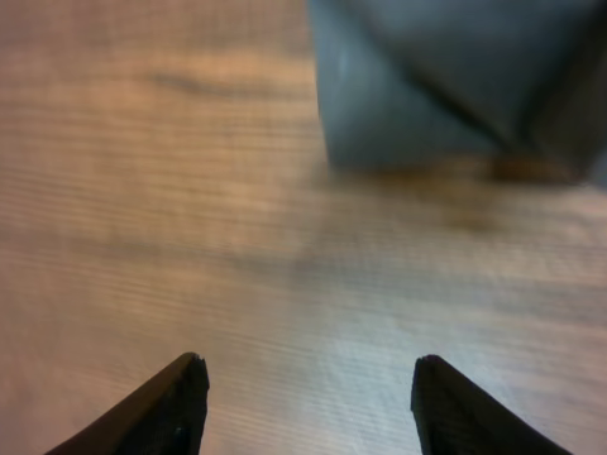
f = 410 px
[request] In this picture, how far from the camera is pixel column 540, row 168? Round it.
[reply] It's 12 centimetres away.
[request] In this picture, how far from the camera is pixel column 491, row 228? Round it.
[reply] It's 13 centimetres away.
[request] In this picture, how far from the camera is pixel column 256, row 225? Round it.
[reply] It's 16 centimetres away.
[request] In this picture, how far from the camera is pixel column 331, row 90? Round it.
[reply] It's 14 centimetres away.
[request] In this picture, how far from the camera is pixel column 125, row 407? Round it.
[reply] It's 7 centimetres away.
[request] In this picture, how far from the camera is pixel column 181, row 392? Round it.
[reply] It's 8 centimetres away.
